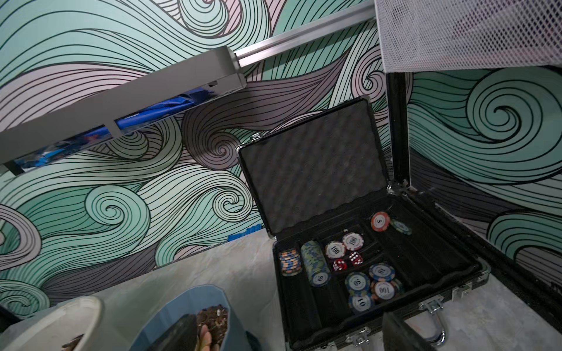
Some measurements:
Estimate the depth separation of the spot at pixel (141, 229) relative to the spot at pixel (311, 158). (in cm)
11.0 cm
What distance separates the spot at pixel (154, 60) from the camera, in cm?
39.7 cm
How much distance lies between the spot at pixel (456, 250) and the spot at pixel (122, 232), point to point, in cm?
75.8 cm
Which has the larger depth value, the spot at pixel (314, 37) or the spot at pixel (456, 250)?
the spot at pixel (314, 37)
